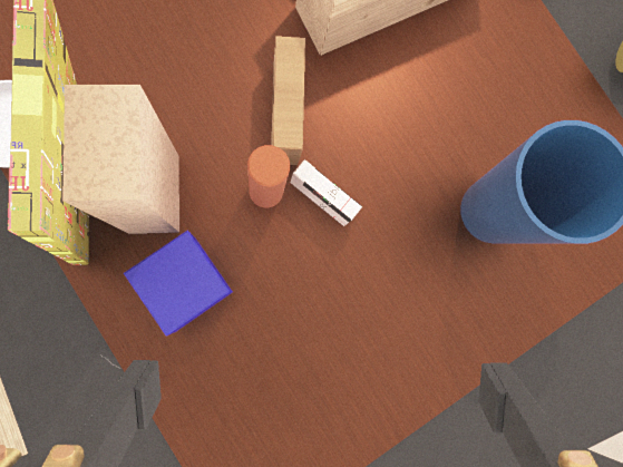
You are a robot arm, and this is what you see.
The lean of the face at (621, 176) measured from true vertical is 5°.
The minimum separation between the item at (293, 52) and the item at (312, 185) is 0.004 m.
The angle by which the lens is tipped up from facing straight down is 9°.
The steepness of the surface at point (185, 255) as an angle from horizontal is 0°.
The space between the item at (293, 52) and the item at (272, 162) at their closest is 0.008 m.
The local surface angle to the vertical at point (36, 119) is 77°.
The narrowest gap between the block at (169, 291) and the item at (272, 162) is 0.048 m.
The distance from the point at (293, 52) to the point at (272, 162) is 0.092 m.
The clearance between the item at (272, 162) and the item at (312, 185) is 0.006 m.
